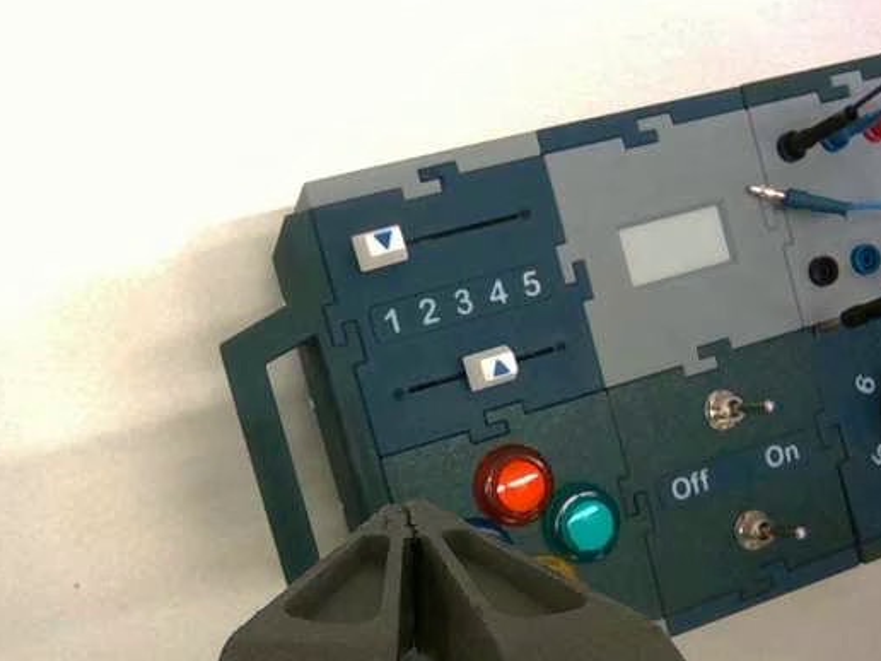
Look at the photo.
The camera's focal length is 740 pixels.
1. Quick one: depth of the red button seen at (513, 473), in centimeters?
Somewhere near 29.1cm.
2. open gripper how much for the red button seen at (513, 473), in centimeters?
3.0cm
